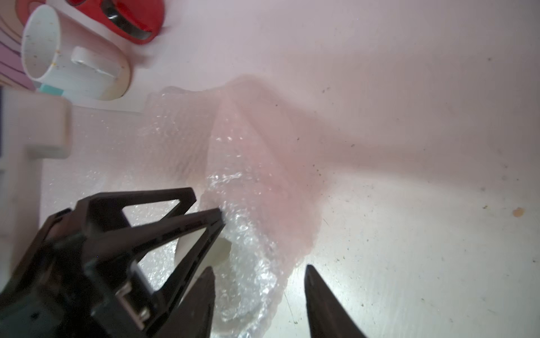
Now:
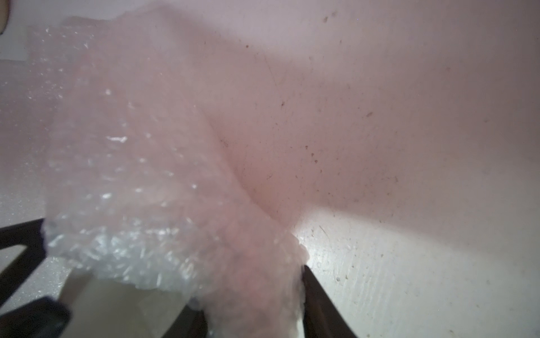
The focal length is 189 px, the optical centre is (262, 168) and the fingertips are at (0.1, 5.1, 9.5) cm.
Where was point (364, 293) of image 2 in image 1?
[357, 270]
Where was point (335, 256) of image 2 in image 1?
[335, 241]
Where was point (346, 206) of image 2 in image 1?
[341, 205]
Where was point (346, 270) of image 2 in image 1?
[343, 252]
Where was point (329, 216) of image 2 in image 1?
[330, 212]
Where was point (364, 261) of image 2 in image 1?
[355, 245]
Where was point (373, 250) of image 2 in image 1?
[361, 236]
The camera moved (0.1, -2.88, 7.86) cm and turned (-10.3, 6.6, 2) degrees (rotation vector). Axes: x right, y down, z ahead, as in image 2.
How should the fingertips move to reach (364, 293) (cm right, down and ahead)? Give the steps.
Same point in image 1: (357, 270)
Lens distortion: small
With the camera's turn undone = (357, 270) rotated by (10.3, -6.6, -2) degrees = (328, 223)
Parallax in y = 223 - 293 = -70 px
Pixels from centre = 223 - 168 = 55 px
Depth = (focal length × move down - pixels from centre × move ahead) / parallax = (189 × (-2.88) - 55 × 7.86) / (-70) = (-544.32 - 432.3) / (-70) = -976.62 / (-70) = 14.0 cm
Right of the camera ≈ 7.6 cm
Down from the camera ≈ 8.6 cm
Offset = (right, down, depth) - fingertips = (7.6, 8.6, 14.0) - (0.1, 5.1, 9.5) = (7.5, 3.5, 4.5) cm
If I closed now, would that point be between the fingertips? no
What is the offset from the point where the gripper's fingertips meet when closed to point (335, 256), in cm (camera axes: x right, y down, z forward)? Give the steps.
Same point in image 1: (335, 241)
Lens distortion: small
With the camera's turn undone = (335, 241) rotated by (10.3, -6.6, -2) degrees = (310, 200)
Parallax in y = 200 - 256 = -56 px
Pixels from centre = 200 - 168 = 32 px
Depth = (focal length × move down - pixels from centre × move ahead) / parallax = (189 × (-2.88) - 32 × 7.86) / (-56) = (-544.32 - 251.52) / (-56) = -795.84 / (-56) = 14.2 cm
Right of the camera ≈ 5.5 cm
Down from the camera ≈ 6.1 cm
Offset = (right, down, depth) - fingertips = (5.5, 6.1, 14.2) - (0.1, 5.1, 9.5) = (5.4, 1.0, 4.7) cm
If I closed now, would that point be between the fingertips? no
